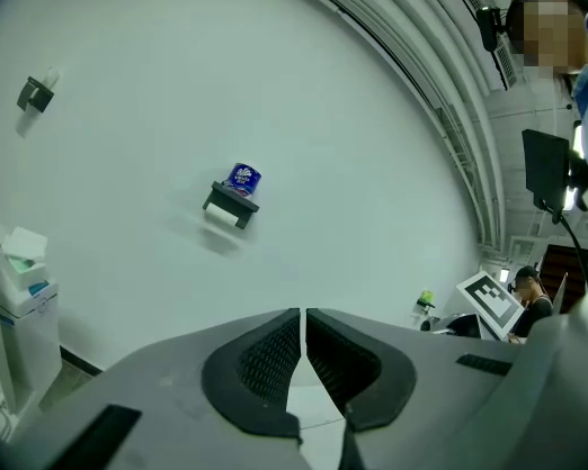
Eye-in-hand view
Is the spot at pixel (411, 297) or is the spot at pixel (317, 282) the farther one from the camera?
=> The spot at pixel (411, 297).
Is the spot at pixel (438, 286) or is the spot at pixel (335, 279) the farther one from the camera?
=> The spot at pixel (438, 286).
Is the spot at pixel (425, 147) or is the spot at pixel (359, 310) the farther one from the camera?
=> The spot at pixel (425, 147).
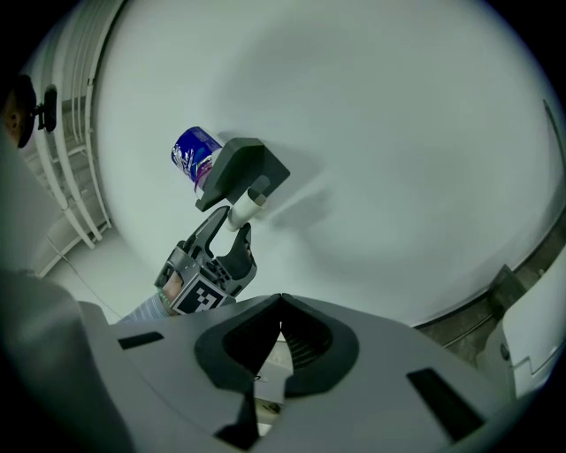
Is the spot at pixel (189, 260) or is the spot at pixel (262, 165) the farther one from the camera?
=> The spot at pixel (262, 165).
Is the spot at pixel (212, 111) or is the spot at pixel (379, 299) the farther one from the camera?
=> The spot at pixel (379, 299).
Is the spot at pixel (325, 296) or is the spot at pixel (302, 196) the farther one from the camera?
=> The spot at pixel (325, 296).
